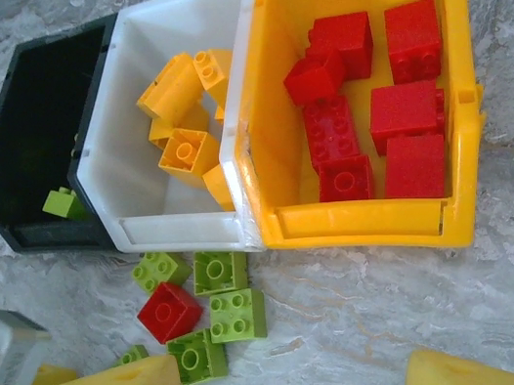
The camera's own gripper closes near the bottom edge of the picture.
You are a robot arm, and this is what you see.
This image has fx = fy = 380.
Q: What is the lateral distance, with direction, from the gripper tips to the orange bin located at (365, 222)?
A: right 0.042 meters
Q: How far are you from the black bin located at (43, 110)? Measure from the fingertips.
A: 0.371 meters
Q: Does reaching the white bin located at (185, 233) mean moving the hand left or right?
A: left
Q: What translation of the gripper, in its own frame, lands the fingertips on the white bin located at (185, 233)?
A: left 0.070 meters, down 0.042 meters, forward 0.163 meters
